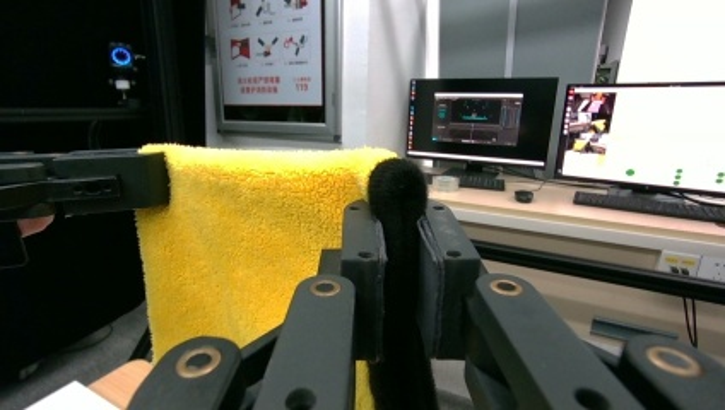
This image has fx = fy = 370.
1. Camera distance of the towel at pixel (248, 231)? No need to be exact.
145 mm
2. How far from the camera would you say the point at (315, 328) is? No need to be exact.
55 mm
3. State how much farther from the camera the point at (339, 53) is than the point at (489, 322). No need to be exact.
1272 mm
4. Roughly how far is the point at (643, 29) from the towel at pixel (248, 231) in the actual scene? No need to be exact.
3215 mm
